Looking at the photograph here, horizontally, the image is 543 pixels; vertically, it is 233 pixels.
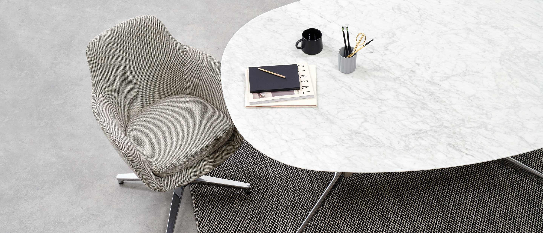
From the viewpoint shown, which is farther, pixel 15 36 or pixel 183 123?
pixel 15 36

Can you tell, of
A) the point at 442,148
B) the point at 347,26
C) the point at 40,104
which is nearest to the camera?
the point at 442,148

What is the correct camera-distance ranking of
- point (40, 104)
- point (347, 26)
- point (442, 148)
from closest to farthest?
point (442, 148) → point (347, 26) → point (40, 104)

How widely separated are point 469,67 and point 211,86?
1.07 m

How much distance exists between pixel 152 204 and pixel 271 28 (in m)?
1.08

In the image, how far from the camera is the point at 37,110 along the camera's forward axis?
2.62 metres

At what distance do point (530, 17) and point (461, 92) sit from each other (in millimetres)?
616

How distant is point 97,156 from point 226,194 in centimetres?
81

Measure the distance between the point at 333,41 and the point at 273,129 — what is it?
541 millimetres

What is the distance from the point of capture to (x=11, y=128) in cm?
254

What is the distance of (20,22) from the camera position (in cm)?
322

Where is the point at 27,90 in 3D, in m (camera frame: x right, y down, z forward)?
(-1.61, -0.17, 2.74)

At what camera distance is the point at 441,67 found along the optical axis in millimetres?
1637

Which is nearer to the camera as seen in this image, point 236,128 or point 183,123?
point 236,128

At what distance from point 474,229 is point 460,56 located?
840 mm

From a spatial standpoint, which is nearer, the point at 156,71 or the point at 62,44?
the point at 156,71

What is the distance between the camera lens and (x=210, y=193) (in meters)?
2.14

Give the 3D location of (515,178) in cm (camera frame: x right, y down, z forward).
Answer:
(123, 32, 210)

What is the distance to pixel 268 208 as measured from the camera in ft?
6.82

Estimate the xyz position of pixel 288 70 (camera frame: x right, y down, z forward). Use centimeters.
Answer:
(7, -18, 163)

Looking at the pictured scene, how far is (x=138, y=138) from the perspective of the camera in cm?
183

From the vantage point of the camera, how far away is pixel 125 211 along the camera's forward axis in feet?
6.99

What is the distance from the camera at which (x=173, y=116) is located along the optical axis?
6.24ft
